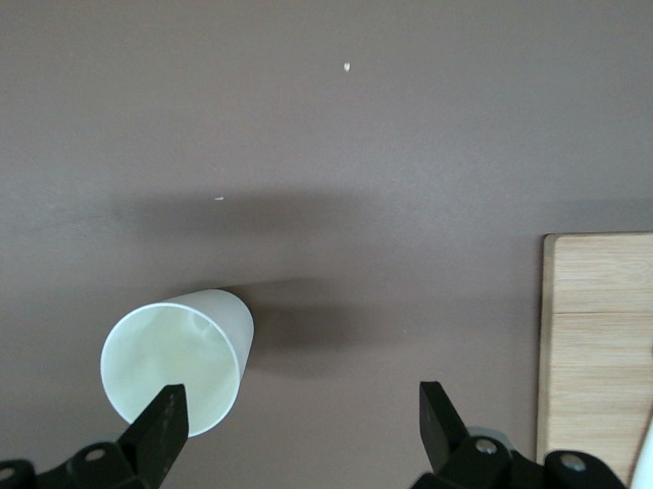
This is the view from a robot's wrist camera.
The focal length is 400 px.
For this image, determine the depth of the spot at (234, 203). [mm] 280 millimetres
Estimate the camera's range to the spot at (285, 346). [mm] 291 millimetres
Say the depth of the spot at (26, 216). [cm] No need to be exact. 29 centimetres
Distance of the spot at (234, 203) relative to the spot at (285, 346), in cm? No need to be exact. 11 centimetres
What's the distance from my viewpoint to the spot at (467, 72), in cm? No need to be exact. 26 centimetres
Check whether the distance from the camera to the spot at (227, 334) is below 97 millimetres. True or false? false
